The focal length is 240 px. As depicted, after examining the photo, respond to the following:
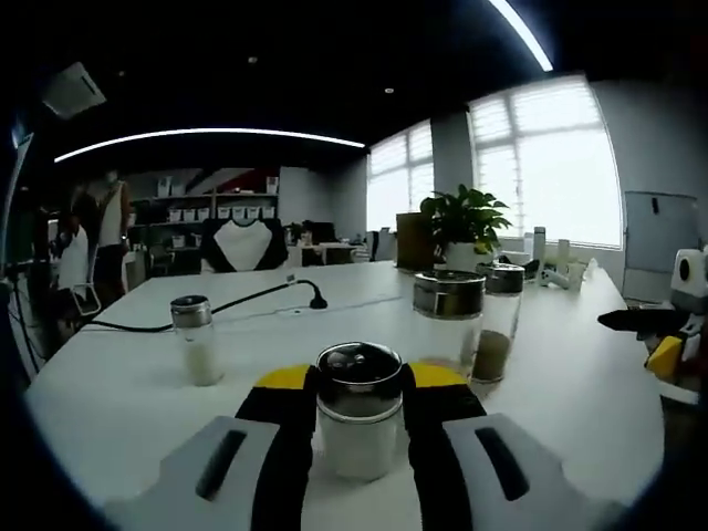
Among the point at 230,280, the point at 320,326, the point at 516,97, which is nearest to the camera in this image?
the point at 320,326

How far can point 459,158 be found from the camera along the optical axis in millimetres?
2453

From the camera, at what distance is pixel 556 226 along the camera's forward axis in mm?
1615

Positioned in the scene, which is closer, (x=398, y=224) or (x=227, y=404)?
(x=227, y=404)

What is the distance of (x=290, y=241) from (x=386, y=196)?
1.773 metres

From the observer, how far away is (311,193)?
492.0 centimetres

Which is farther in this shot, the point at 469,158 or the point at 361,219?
the point at 361,219

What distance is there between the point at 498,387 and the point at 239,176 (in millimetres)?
5116

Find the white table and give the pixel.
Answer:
(133,398)

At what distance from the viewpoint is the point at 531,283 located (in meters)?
0.684

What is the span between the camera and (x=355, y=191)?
4486 mm

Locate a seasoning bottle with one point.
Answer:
(357,412)

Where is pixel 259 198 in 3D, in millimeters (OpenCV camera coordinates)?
(-2084, -1315, 4337)

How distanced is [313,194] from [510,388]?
518.4 cm

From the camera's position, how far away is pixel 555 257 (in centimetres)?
85.4

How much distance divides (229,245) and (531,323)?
4.008ft

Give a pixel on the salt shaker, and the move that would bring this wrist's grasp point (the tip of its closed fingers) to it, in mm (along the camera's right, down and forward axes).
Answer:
(196, 340), offset (-156, 23, 51)

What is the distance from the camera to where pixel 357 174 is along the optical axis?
172.93 inches

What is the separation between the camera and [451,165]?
2.565 m

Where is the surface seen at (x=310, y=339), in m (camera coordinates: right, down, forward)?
(-0.075, 0.111, 0.325)
